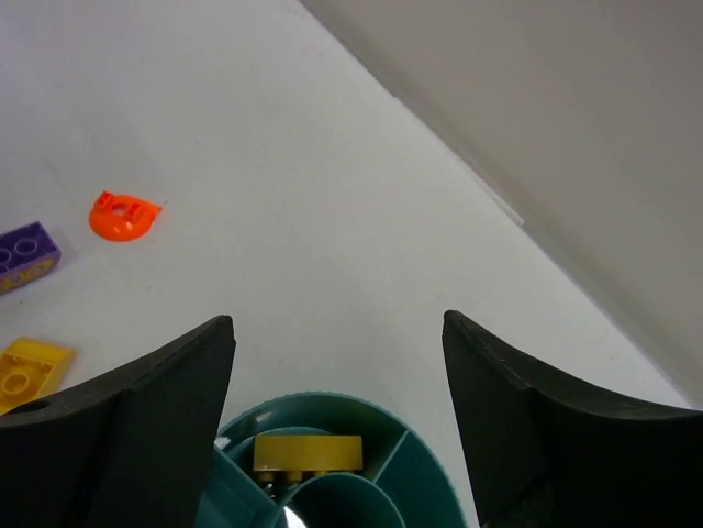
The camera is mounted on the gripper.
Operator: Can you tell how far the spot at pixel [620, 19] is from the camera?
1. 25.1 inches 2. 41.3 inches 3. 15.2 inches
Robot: 3.
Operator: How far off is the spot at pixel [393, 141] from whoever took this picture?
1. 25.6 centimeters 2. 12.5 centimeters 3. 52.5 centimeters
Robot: 3.
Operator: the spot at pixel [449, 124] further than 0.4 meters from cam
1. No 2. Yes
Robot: 2.
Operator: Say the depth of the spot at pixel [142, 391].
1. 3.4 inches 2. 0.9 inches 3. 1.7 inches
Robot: 1.
